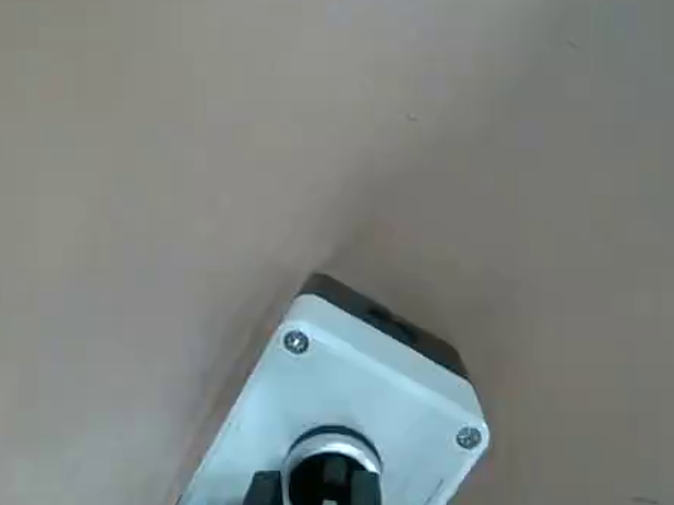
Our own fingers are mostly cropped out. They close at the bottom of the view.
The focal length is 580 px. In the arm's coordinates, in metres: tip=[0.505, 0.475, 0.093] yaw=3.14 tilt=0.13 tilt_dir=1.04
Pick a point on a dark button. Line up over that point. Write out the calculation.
Dark button: pixel (330, 459)
Going straight down, the gripper lands at: (320, 495)
Error right in the picture ≈ 0.002 m
Error up in the picture ≈ 0.009 m
Picture right, in the arm's axes = (cos(yaw), sin(yaw)) = (cos(3.14), sin(3.14)) = (-1.000, 0.002)
Picture up, in the arm's axes = (-sin(yaw), cos(yaw)) = (-0.002, -1.000)
Move = error right × picture right + error up × picture up = 0.002 × (-1.000, 0.002) + 0.009 × (-0.002, -1.000) = (-0.002, -0.009) m
New position = tip + move = (0.505, 0.475) + (-0.002, -0.009) = (0.503, 0.466) m
Length of the move = √((-0.002)² + (-0.009)²) = 0.009 m
Lined up to begin with (within 0.02 m)? 0.009 < 0.02, so yes
